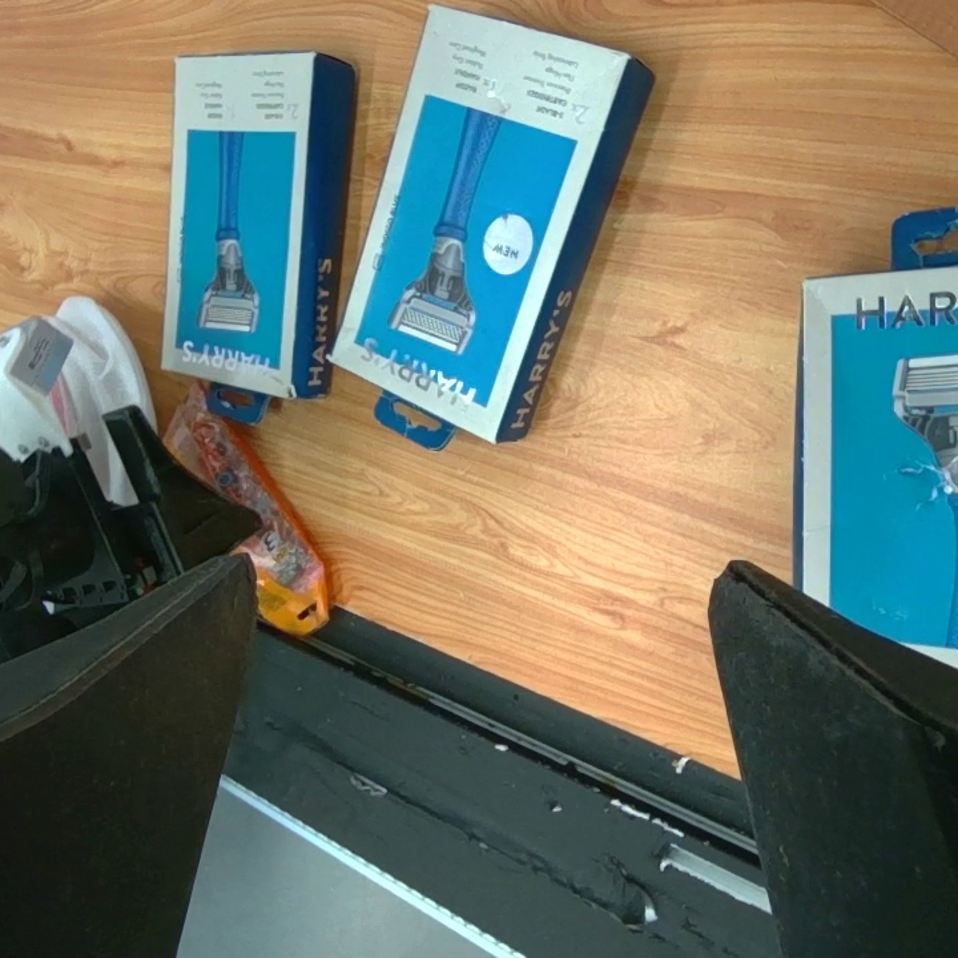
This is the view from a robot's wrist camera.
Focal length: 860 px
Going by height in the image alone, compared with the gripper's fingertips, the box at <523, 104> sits higher.
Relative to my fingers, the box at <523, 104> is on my right.
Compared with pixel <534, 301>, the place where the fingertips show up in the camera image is lower.
